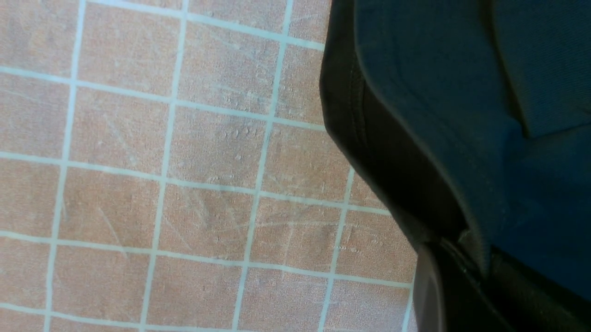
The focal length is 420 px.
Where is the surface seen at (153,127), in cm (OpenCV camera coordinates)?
(-7.1, -2.2, 20.6)

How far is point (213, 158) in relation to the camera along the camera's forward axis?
21.1 cm

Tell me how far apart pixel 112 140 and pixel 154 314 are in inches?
3.70

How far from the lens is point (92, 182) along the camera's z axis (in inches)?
8.19

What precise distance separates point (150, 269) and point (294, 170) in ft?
0.299

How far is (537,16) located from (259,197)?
16.4cm

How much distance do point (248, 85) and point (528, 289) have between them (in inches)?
6.08

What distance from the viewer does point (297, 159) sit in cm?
21.7

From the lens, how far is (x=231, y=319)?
22.8 centimetres

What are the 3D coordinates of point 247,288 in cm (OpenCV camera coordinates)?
(-2.7, 6.4, 22.6)

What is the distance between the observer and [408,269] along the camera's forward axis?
23.5cm

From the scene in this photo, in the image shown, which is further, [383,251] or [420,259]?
[383,251]

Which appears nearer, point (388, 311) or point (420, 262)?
point (420, 262)

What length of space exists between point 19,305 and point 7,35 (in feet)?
0.441

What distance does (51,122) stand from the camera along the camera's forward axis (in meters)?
0.201

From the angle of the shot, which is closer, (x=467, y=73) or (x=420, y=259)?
(x=420, y=259)

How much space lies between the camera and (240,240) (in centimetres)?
22.2

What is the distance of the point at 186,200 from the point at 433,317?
0.148 meters

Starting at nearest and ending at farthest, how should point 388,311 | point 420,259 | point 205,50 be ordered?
point 420,259 → point 205,50 → point 388,311

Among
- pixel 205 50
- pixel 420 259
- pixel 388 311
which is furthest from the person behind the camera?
pixel 388 311

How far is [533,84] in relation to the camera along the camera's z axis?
20.6 centimetres

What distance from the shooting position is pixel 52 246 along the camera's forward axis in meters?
0.210

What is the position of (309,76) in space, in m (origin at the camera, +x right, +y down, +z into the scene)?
(0.006, -0.048, 0.211)
